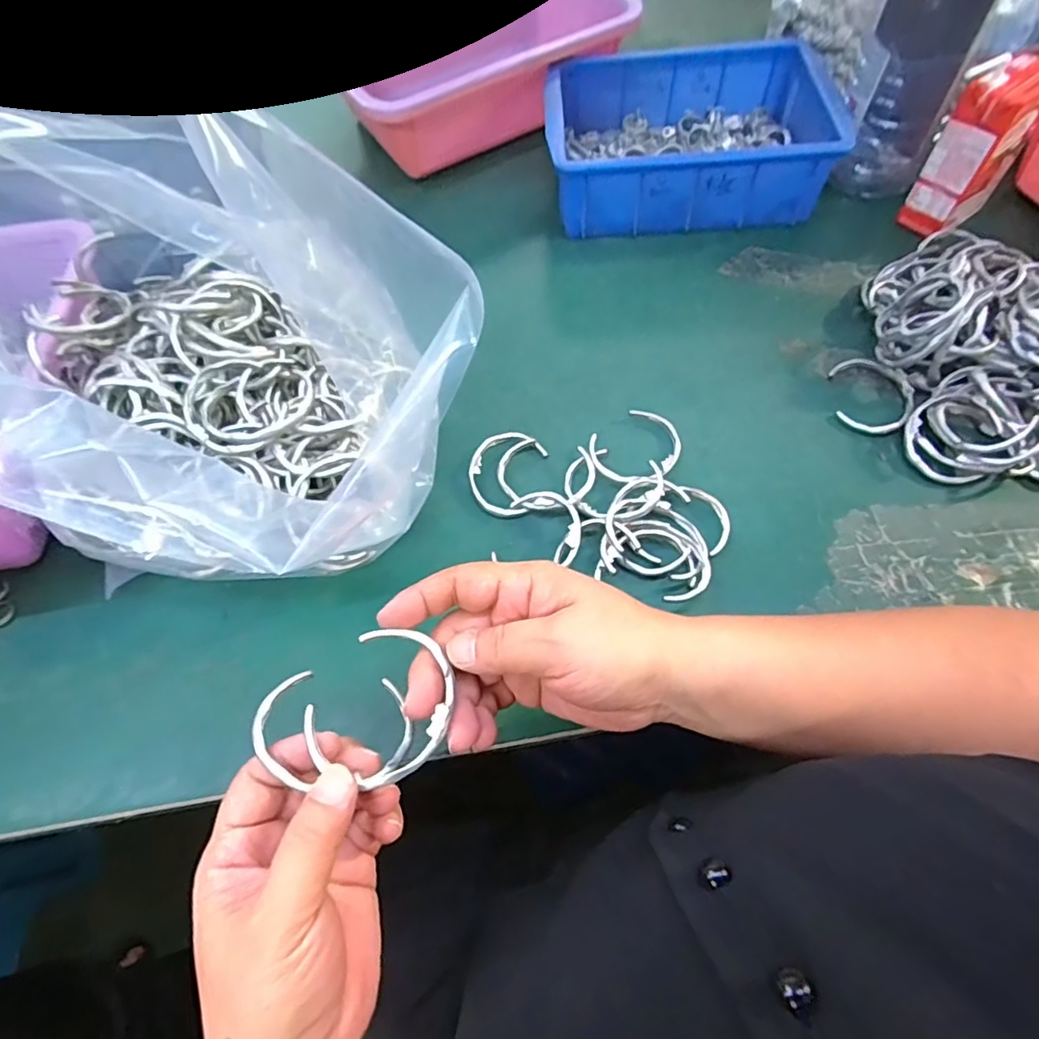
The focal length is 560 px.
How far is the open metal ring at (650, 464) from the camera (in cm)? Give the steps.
Opposite edges: (588, 448), (682, 448)
Actual size ~ 6.7 cm
Size in the image = 682 - 588 = 94 px
Depth = focal length * actual size / size in the image = 560 * 6.7 / 94 = 39.9 cm
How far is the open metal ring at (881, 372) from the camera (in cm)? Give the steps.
Opposite edges: (827, 376), (907, 377)
Actual size ~ 5.8 cm
Size in the image = sqrt((907 - 827)**2 + (377 - 376)**2) = 80 px
Depth = focal length * actual size / size in the image = 560 * 5.8 / 80 = 40.6 cm
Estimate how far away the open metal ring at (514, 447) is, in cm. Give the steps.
Opposite edges: (507, 431), (507, 518)
Actual size ~ 6.1 cm
Size in the image = 518 - 431 = 87 px
Depth = focal length * actual size / size in the image = 560 * 6.1 / 87 = 39.3 cm
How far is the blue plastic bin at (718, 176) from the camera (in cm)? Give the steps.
Opposite edges: (548, 152), (855, 126)
Actual size ~ 28.4 cm
Size in the image = sqrt((855 - 548)**2 + (152 - 126)**2) = 308 px
Depth = focal length * actual size / size in the image = 560 * 28.4 / 308 = 51.6 cm
